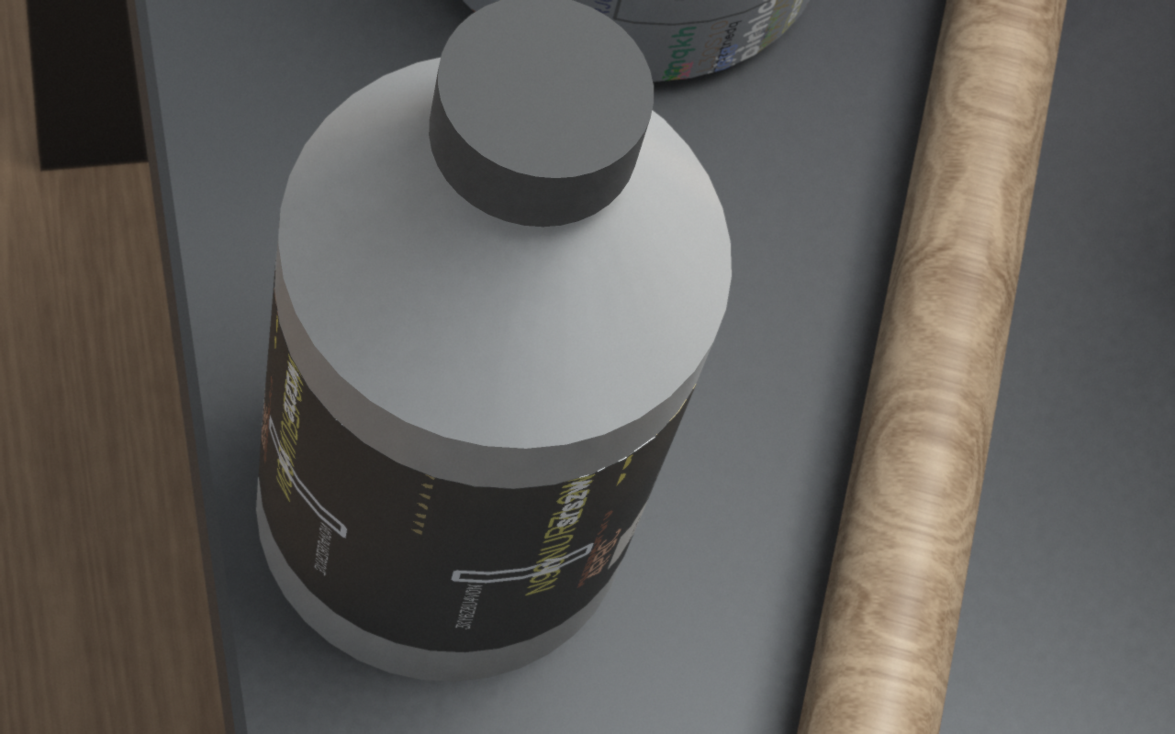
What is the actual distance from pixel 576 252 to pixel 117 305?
992 mm

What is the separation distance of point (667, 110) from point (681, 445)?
0.077 m

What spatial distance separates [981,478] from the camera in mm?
465

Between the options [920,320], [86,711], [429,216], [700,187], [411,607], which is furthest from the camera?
[86,711]

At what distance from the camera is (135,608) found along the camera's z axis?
123.9 cm

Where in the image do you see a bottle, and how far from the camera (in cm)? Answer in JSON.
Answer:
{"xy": [482, 342], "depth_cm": 35.8}

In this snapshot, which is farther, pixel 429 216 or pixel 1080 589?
pixel 1080 589

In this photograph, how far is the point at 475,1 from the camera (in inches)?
20.05

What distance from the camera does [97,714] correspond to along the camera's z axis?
3.975 feet

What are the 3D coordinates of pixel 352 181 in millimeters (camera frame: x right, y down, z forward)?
(-35, -27, 366)

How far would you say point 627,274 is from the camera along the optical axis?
0.361 m

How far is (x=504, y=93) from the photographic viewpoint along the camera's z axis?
13.43 inches

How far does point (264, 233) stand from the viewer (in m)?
0.488

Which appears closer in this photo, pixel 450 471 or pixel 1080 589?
pixel 450 471

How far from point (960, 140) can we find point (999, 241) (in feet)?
0.077

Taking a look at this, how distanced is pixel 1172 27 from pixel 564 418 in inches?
9.39

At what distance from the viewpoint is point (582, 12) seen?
34.9cm

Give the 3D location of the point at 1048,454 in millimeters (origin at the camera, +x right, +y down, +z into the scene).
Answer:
(91, 17, 492)
